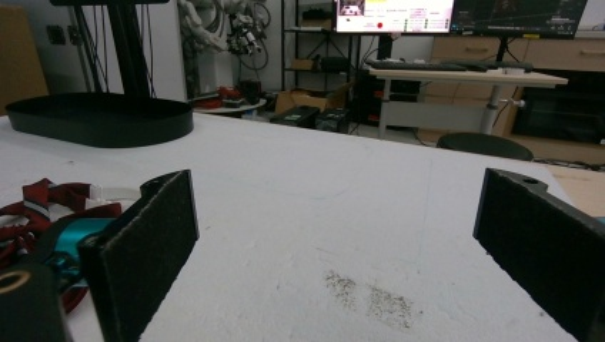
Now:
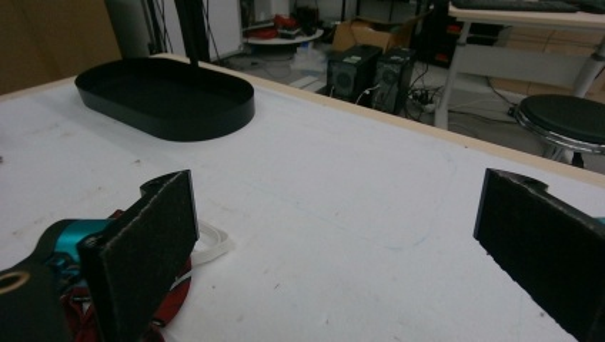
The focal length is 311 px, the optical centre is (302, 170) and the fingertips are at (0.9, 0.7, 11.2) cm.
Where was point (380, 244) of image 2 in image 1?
[305, 196]
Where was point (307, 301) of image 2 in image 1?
[237, 234]
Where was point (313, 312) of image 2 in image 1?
[242, 240]
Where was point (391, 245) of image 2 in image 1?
[315, 197]
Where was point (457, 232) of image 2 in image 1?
[372, 186]
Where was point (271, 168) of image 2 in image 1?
[207, 160]
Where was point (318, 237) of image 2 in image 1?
[249, 196]
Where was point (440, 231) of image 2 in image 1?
[358, 186]
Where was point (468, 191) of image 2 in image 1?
[383, 163]
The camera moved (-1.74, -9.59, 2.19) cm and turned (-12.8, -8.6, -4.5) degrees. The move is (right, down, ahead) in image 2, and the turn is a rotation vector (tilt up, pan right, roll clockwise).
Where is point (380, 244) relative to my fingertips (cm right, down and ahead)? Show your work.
Match in image 1: (305, 196)
Lens distortion: small
Corrected for the turn = (305, 196) rotated by (12.8, 8.6, 4.5) degrees = (353, 128)
Disparity in y = 128 - 244 = -116 px
Pixels from centre = 128 - 170 = -42 px
Depth = (focal length · move down - pixels from centre · move ahead) / disparity = (311 · (-9.59) - (-42) · 2.19) / (-116) = (-2982.49 - (-91.98)) / (-116) = -2890.51 / (-116) = 24.9 cm
Right of the camera = (x - centre x) · depth / focal length = (380 - 302) · 24.9 / 311 = 6.2 cm
Down from the camera = (y - centre y) · depth / focal length = (244 - 170) · 24.9 / 311 = 5.9 cm
Offset = (right, down, depth) - fingertips = (6.2, 5.9, 24.9) - (0.9, 0.7, 11.2) = (5.3, 5.2, 13.7) cm
Would the fingertips close on that exact spot? no
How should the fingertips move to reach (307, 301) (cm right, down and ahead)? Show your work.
Match in image 1: (237, 234)
Lens distortion: small
Corrected for the turn = (237, 234) rotated by (12.8, 8.6, 4.5) degrees = (284, 160)
Disparity in y = 160 - 301 = -141 px
Pixels from centre = 160 - 170 = -10 px
Depth = (focal length · move down - pixels from centre · move ahead) / disparity = (311 · (-9.59) - (-10) · 2.19) / (-141) = (-2982.49 - (-21.9)) / (-141) = -2960.59 / (-141) = 21.0 cm
Right of the camera = (x - centre x) · depth / focal length = (307 - 302) · 21.0 / 311 = 0.3 cm
Down from the camera = (y - centre y) · depth / focal length = (301 - 170) · 21.0 / 311 = 8.8 cm
Offset = (right, down, depth) - fingertips = (0.3, 8.8, 21.0) - (0.9, 0.7, 11.2) = (-0.6, 8.1, 9.8) cm
Would the fingertips close on that exact spot? no
